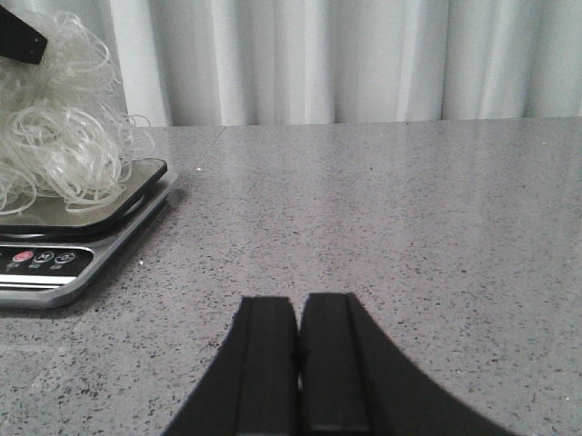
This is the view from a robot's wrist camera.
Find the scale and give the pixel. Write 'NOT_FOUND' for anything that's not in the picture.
(x=55, y=260)

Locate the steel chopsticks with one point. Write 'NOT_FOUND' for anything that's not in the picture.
NOT_FOUND

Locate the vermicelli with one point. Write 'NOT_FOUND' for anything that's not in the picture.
(x=59, y=136)

